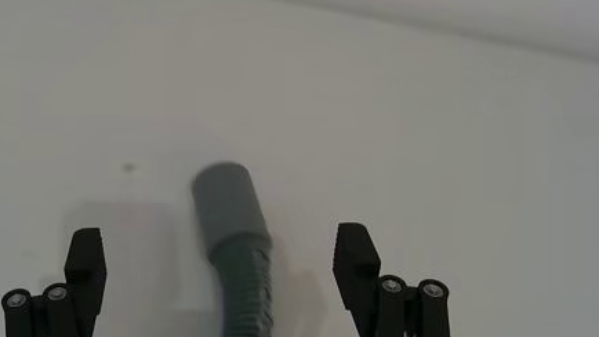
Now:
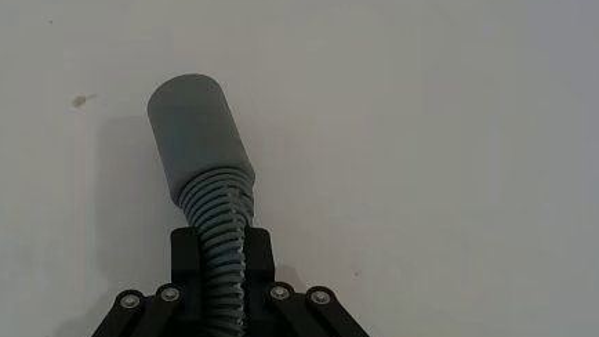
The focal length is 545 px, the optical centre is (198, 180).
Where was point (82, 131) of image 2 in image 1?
[132, 196]
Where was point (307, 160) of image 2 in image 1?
[315, 251]
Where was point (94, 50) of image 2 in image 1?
[150, 131]
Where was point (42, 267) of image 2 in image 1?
hidden
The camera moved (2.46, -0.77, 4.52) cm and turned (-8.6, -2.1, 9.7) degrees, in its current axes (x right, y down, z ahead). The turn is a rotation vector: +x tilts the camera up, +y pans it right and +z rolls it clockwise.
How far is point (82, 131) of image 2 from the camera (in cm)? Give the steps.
Match in image 1: (132, 196)
Lens distortion: small
Without the rotation = (132, 196) rotated by (8.6, 2.1, -9.7) degrees = (149, 124)
Shift in x = 149 − 82 = 67 px
Pixels from centre = 149 − 198 = -49 px
Depth = (focal length × move right − pixels from centre × move ahead) ÷ shift = (545 × 2.46 − (-49) × 4.52) ÷ 67 = (1340.7 − (-221.48)) ÷ 67 = 1562.18 ÷ 67 = 23.3 cm
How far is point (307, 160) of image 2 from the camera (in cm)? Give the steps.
Match in image 1: (315, 251)
Lens distortion: small
Without the rotation = (315, 251) rotated by (8.6, 2.1, -9.7) degrees = (339, 147)
Shift in x = 339 − 307 = 32 px
Pixels from centre = 339 − 198 = 141 px
Depth = (focal length × move right − pixels from centre × move ahead) ÷ shift = (545 × 2.46 − 141 × 4.52) ÷ 32 = (1340.7 − 637.32) ÷ 32 = 703.38 ÷ 32 = 22.0 cm
